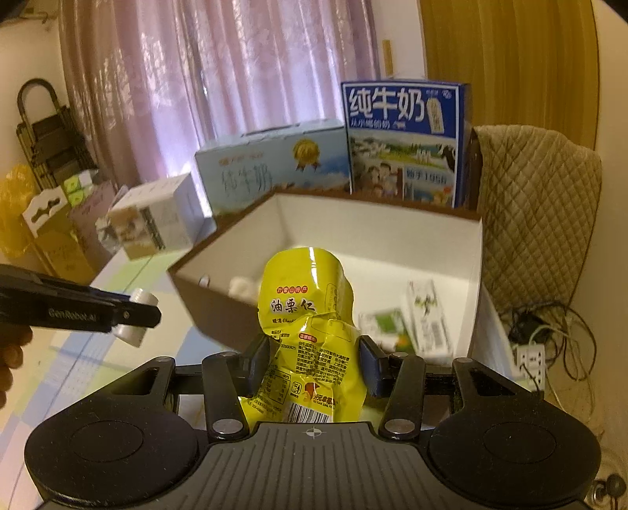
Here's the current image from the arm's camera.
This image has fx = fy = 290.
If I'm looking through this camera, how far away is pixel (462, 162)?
41.6 cm

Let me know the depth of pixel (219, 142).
50.8 cm

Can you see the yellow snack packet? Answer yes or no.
yes

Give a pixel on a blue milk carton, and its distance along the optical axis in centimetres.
(404, 143), 45.3 cm

